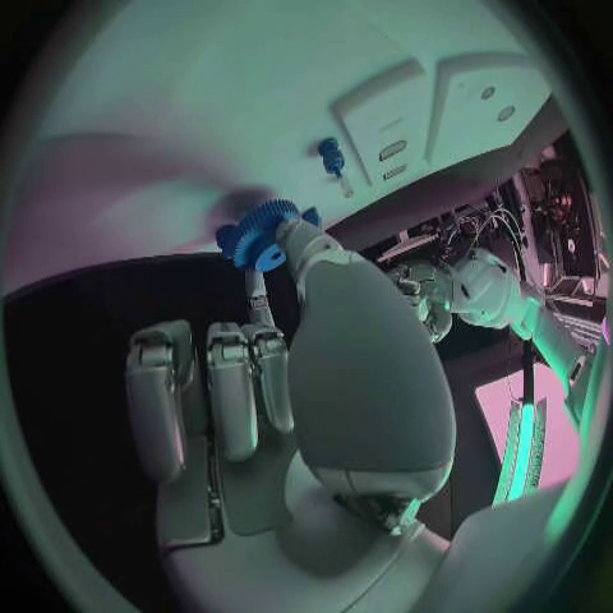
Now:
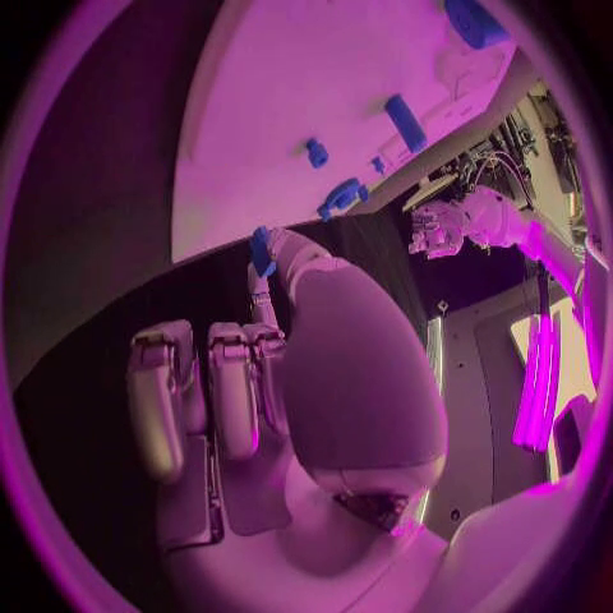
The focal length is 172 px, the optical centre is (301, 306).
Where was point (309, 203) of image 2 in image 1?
[183, 222]
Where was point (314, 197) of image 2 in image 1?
[185, 209]
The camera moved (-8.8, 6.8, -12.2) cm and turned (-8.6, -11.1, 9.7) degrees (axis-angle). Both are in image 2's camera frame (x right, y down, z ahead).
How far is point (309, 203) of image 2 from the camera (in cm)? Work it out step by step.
Same point in image 1: (183, 222)
Lens distortion: too large to triangulate
Depth ≈ 23.5 cm
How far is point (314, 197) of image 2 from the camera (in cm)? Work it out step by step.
Same point in image 1: (185, 209)
Lens distortion: too large to triangulate
Depth ≈ 22.3 cm
